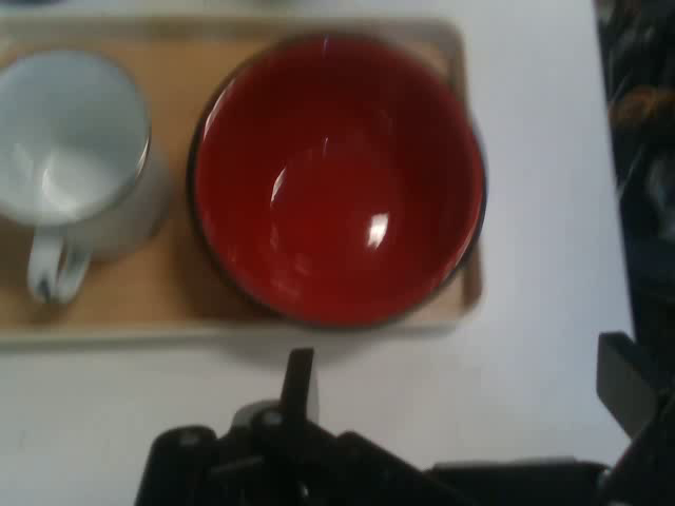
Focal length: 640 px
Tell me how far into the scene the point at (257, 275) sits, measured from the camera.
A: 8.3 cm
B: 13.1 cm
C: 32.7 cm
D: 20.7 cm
C
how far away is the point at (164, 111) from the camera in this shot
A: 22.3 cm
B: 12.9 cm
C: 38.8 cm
C
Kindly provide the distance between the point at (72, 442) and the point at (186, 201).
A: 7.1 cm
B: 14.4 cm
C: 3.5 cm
B
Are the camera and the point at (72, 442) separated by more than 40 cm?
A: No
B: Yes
A
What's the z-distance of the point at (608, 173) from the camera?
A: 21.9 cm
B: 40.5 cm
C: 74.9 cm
B
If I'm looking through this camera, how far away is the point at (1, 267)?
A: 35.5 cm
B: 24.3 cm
A
